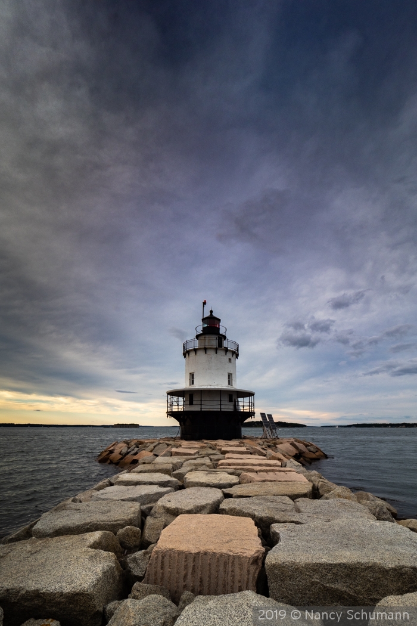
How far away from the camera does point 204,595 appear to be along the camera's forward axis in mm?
2354

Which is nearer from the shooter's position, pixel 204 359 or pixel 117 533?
pixel 117 533

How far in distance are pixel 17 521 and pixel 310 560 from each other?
25.9 feet

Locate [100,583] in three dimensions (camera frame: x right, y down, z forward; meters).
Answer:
(-0.78, 1.94, 2.47)

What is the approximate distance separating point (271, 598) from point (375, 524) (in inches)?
62.1

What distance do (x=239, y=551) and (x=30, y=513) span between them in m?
8.04

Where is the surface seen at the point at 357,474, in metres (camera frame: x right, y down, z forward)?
(6.31, 6.81, 14.59)

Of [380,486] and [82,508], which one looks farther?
[380,486]

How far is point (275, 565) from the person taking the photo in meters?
2.51

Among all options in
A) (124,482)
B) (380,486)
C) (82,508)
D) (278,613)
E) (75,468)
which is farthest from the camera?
(75,468)

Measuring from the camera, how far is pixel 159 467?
7.16 meters

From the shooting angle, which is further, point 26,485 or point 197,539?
point 26,485

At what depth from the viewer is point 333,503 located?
175 inches

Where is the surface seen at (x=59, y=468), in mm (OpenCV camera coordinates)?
(-7161, 7447, 16562)

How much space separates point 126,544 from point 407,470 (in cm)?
1623

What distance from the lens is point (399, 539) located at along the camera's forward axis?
120 inches

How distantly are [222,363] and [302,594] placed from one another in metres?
17.6

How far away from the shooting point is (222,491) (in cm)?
505

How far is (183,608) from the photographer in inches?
92.9

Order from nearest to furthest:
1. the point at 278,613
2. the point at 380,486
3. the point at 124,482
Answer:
the point at 278,613
the point at 124,482
the point at 380,486

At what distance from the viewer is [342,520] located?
3.56m

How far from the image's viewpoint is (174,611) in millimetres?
2266

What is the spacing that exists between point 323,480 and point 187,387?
13789mm
